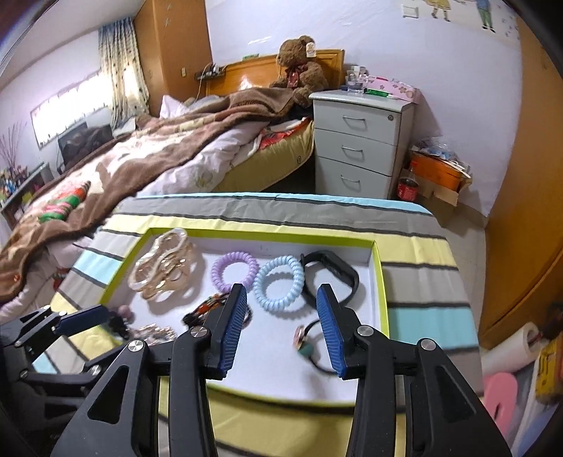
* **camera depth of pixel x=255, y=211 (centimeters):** 30.2
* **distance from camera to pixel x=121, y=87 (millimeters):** 1511
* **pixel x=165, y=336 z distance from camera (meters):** 0.169
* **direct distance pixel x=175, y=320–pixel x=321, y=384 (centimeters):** 14.6
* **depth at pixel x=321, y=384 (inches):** 5.4
